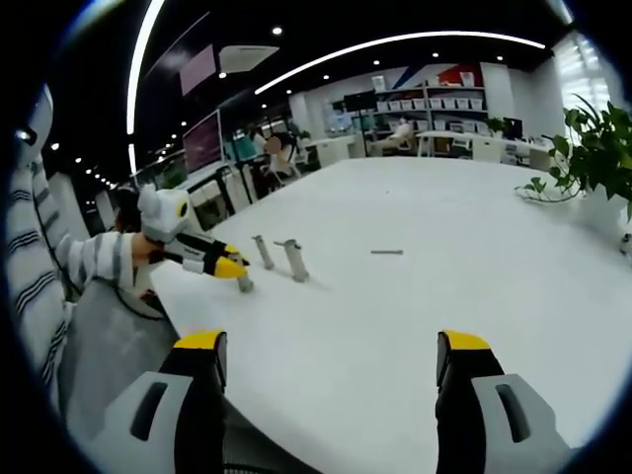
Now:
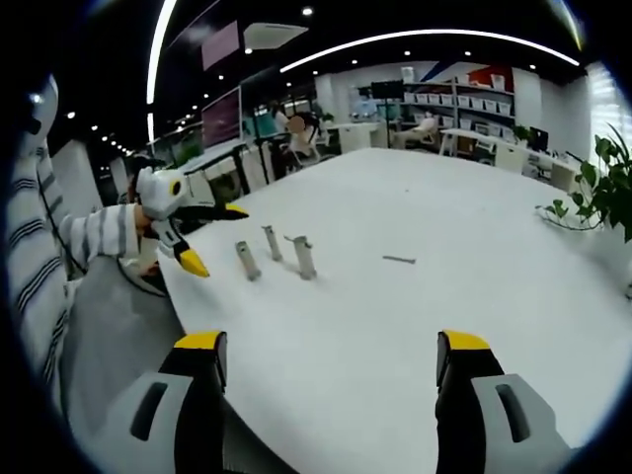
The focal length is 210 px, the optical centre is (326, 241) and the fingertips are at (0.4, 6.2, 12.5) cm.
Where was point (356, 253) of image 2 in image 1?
[345, 253]
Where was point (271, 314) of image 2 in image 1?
[268, 317]
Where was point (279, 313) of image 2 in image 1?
[276, 316]
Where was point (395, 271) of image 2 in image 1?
[384, 267]
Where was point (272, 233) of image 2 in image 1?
[261, 242]
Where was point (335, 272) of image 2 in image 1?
[327, 273]
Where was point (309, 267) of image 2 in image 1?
[301, 269]
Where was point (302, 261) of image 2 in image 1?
[294, 264]
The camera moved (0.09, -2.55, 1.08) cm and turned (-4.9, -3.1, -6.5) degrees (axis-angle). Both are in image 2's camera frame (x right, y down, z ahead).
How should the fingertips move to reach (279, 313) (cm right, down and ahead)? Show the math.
Same point in image 1: (276, 316)
Lens distortion: small
Corrected for the turn = (276, 316) rotated by (4.9, 3.1, 6.5) degrees = (282, 290)
Shift in y = 290 - 313 = -23 px
Pixels from centre = 290 - 241 = 49 px
Depth = (focal length × move down - pixels from centre × move ahead) / shift = (210 × (-2.55) - 49 × 1.08) / (-23) = (-535.5 - 52.92) / (-23) = -588.42 / (-23) = 25.6 cm
Right of the camera ≈ -6.0 cm
Down from the camera ≈ 9.3 cm
From the fingertips = (right, down, depth) - fingertips = (-6.0, 9.3, 25.6) - (0.4, 6.2, 12.5) = (-6.4, 3.1, 13.1) cm
If I closed now, would that point be between the fingertips? no
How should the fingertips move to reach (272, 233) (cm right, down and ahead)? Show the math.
Same point in image 1: (261, 242)
Lens distortion: small
Corrected for the turn = (261, 242) rotated by (4.9, 3.1, 6.5) degrees = (274, 217)
Shift in y = 217 - 233 = -16 px
Pixels from centre = 217 - 241 = -24 px
Depth = (focal length × move down - pixels from centre × move ahead) / shift = (210 × (-2.55) - (-24) × 1.08) / (-16) = (-535.5 - (-25.92)) / (-16) = -509.58 / (-16) = 31.8 cm
Right of the camera ≈ -8.4 cm
Down from the camera ≈ -1.3 cm
From the fingertips = (right, down, depth) - fingertips = (-8.4, -1.3, 31.8) - (0.4, 6.2, 12.5) = (-8.8, -7.5, 19.3) cm
If I closed now, would that point be between the fingertips? no
